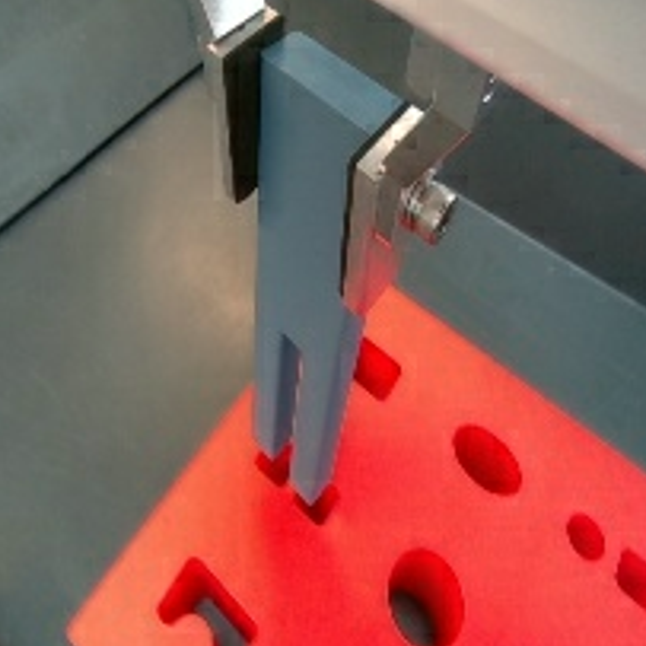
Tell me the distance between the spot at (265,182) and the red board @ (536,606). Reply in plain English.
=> The distance is about 0.195m.
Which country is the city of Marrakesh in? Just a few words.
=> Morocco
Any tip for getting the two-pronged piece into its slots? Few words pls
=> Align both prongs, then lower gently
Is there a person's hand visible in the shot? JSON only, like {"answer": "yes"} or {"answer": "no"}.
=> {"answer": "no"}
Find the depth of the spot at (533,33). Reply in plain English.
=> Its depth is about 0.072m.
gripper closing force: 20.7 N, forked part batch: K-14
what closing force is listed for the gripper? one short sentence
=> The gripper's closing force is listed as 20.7 N.
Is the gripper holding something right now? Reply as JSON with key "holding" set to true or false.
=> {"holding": true}
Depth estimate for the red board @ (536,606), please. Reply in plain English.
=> I'd say 0.236m.
